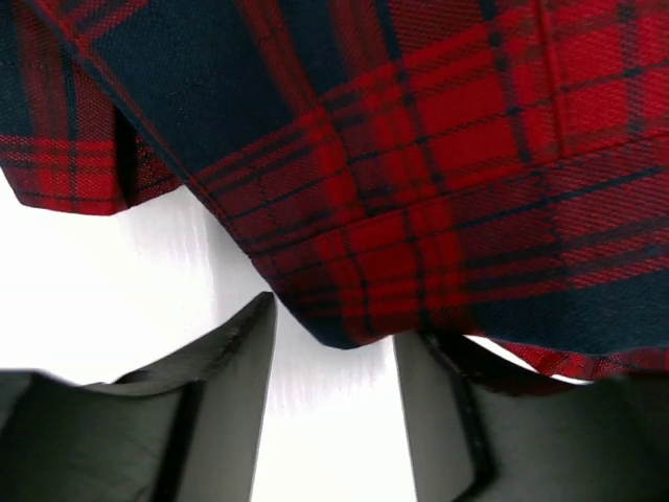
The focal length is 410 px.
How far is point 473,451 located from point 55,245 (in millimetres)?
170

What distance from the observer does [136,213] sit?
162 millimetres

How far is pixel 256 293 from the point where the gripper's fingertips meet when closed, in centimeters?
3.5

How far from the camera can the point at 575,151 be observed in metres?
0.080

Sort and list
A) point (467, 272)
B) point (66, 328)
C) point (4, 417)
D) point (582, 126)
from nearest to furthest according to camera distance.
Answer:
point (4, 417) → point (582, 126) → point (467, 272) → point (66, 328)

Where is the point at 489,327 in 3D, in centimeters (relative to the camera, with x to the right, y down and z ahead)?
(3.7, 2.0, 10.1)

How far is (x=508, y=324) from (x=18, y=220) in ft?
0.598

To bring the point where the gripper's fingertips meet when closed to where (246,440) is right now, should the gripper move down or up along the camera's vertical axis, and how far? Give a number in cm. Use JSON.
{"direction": "down", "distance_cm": 3.1}

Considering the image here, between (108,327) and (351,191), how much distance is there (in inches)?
4.95

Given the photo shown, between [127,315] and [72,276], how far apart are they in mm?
27

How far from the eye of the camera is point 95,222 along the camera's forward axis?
0.530 feet

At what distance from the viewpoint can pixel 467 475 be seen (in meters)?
0.070

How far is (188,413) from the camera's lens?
2.50 inches

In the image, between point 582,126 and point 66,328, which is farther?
point 66,328

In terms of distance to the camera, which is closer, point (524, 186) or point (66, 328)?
point (524, 186)

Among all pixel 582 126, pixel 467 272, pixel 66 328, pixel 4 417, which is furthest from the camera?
pixel 66 328

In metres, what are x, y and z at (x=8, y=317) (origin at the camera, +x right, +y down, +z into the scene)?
(-0.136, 0.029, 0.167)

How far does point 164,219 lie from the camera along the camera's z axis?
16.2cm

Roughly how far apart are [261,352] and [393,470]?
0.305ft

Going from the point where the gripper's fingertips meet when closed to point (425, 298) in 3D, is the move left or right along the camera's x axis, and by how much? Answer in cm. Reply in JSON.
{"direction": "right", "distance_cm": 2.4}

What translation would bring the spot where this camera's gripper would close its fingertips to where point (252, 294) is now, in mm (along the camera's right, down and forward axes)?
(-33, 1, 15)

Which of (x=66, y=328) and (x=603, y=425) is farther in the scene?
(x=66, y=328)

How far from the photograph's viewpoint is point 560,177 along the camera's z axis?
0.268 feet

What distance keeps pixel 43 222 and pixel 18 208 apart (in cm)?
1.1

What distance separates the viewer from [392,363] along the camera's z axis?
166 mm

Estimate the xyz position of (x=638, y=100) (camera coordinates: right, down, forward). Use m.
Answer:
(0.054, -0.026, 0.074)

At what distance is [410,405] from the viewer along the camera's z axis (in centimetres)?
11.7
